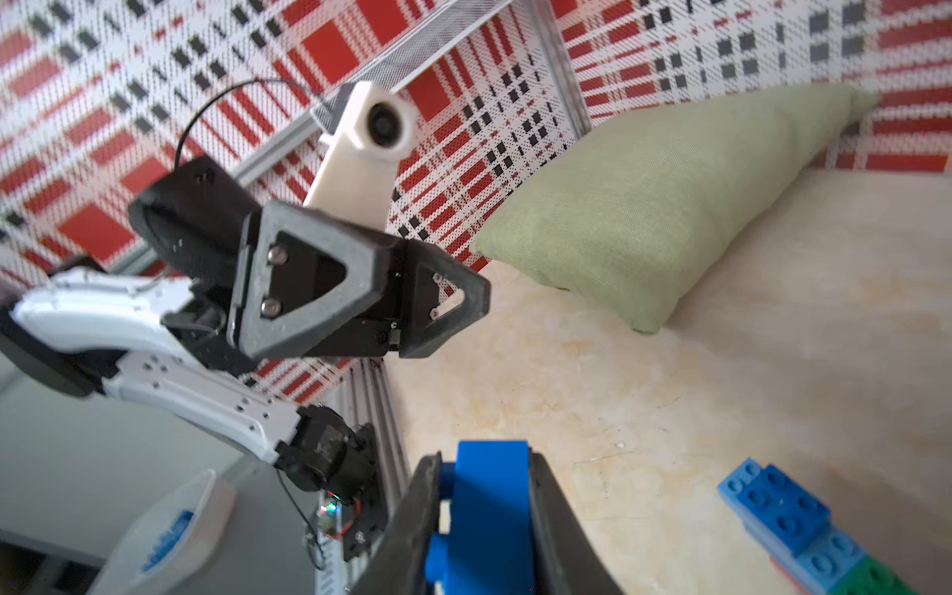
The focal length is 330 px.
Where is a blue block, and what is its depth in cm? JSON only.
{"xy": [778, 506], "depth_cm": 19.8}
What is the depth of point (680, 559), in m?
0.278
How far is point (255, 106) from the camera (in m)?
0.564
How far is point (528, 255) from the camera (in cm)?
53.6
